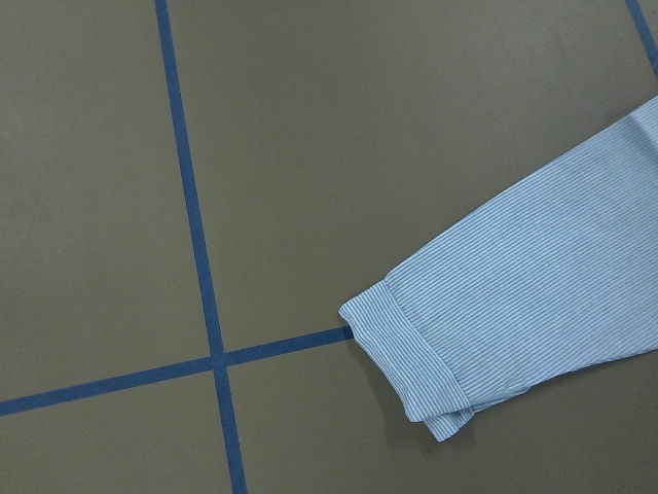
**How far does the spot at pixel (470, 168) lie from the point of view of this shot, in m? Answer in JSON.**
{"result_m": 0.379}

**I'd like to know the distance between the spot at pixel (474, 196) and the spot at pixel (470, 168). In m, please. Answer in JSON.**
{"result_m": 0.023}

**distance from camera to the spot at pixel (63, 98), in m? Answer in JSON.**
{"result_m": 0.392}

**How far away from the viewer does the spot at pixel (444, 44) sit, in m? Answer in JSON.**
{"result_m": 0.402}

**What's the distance between the spot at pixel (444, 44) and the spot at pixel (8, 439), in m? Answer in JSON.**
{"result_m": 0.452}

**How far is it from the spot at pixel (223, 279) over to the spot at pixel (206, 168), in m? Answer in JSON.**
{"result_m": 0.091}

**How far off is the spot at pixel (8, 439) from whoever took this picture, in m? Answer in JSON.**
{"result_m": 0.337}

